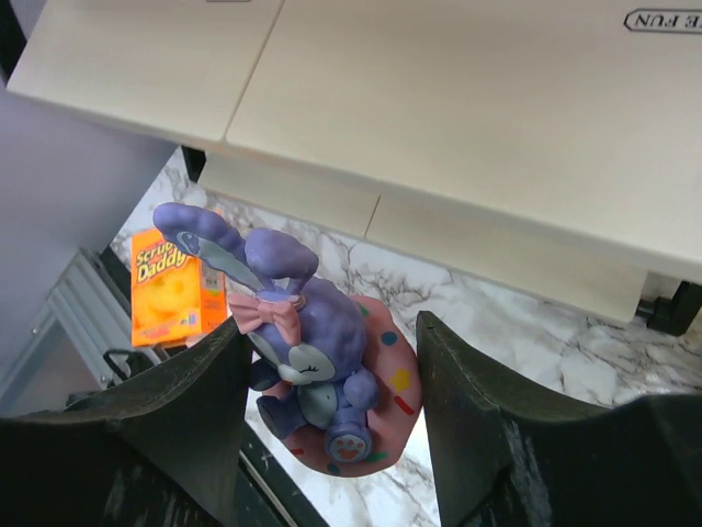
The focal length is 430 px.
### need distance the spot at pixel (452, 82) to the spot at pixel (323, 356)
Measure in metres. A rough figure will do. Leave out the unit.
0.13

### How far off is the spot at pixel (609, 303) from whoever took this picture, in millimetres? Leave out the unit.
324

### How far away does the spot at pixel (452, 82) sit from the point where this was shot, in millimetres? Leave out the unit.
184

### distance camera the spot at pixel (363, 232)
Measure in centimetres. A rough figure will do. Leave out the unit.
42

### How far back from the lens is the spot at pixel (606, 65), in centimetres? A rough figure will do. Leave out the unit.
16

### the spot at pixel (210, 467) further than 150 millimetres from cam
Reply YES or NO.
NO

